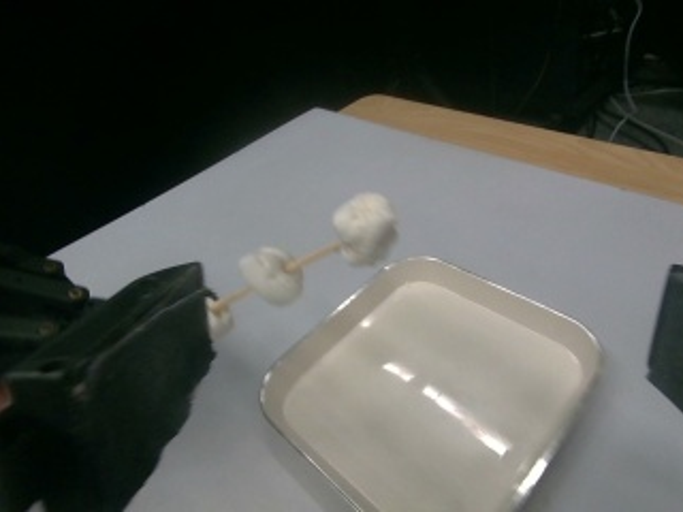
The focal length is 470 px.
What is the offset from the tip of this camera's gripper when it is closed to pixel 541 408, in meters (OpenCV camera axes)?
(0.085, 0.073, 0.122)

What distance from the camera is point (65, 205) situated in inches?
36.29

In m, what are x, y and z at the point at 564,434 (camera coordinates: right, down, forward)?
(0.103, 0.082, 0.204)

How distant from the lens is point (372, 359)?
286mm

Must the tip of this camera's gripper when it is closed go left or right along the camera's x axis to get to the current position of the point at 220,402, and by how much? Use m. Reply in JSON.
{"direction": "left", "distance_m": 0.092}

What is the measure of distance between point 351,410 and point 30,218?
2.827ft

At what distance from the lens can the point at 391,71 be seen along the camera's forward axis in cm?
145.6

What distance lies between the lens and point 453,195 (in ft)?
1.31

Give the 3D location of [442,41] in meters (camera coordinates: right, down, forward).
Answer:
(0.317, -0.668, 1.418)

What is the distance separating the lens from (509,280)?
307 mm

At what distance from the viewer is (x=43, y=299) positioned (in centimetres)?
20.2

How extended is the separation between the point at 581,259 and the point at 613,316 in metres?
0.05

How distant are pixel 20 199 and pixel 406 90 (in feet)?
3.67

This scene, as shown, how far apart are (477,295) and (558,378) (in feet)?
0.24

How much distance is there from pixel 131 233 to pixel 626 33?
168.7 cm

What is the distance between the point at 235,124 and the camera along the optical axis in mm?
1117

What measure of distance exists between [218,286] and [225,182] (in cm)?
17.7

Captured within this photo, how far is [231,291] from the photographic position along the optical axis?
373 mm

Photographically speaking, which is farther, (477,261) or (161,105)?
(161,105)

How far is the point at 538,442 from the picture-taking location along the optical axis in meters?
0.22

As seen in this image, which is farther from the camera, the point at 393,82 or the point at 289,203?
the point at 393,82

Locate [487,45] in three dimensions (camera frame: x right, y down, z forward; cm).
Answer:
(45.1, -64.8, 138.9)

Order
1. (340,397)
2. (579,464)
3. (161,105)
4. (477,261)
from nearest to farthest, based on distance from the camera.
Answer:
(579,464)
(340,397)
(477,261)
(161,105)

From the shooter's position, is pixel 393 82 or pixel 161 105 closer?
pixel 161 105

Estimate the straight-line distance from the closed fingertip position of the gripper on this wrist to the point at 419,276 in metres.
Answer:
0.21

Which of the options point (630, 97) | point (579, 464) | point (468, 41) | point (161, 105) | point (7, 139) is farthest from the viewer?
point (630, 97)

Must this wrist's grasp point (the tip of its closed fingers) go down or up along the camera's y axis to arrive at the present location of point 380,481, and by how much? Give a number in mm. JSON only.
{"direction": "down", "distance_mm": 105}
